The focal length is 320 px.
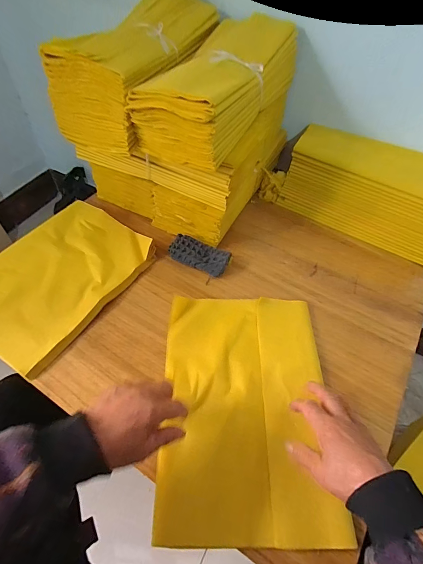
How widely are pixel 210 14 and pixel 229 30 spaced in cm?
6.6

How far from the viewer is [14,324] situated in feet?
1.58

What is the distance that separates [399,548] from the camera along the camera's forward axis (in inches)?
9.99

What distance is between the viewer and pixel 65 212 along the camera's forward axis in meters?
0.62

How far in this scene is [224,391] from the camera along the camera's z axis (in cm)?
44.5

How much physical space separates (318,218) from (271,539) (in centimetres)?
54.5

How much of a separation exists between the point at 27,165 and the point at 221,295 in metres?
1.00

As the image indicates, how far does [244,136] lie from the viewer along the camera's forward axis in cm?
50.5

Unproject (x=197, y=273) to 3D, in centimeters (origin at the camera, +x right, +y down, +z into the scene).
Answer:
(-2.6, -1.5, 57.3)

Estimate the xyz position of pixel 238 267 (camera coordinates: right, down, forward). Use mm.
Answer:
(48, -26, 585)

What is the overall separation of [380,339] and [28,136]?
123.0 centimetres

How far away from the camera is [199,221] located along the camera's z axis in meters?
0.58

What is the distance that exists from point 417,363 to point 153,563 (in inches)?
34.26

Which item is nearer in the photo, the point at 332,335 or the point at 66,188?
the point at 332,335

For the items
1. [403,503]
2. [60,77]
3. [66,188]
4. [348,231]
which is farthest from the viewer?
[66,188]

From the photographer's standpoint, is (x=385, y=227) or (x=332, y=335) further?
(x=385, y=227)

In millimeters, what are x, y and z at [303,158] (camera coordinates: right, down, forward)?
(178, -241, 624)

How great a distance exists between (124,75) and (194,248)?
27.6cm

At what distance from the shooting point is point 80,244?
0.58 m

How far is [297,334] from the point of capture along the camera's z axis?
19.66 inches

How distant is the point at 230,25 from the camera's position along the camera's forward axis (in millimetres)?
560

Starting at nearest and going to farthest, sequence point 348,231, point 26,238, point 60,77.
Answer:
point 60,77 < point 26,238 < point 348,231

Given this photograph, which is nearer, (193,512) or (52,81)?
(193,512)
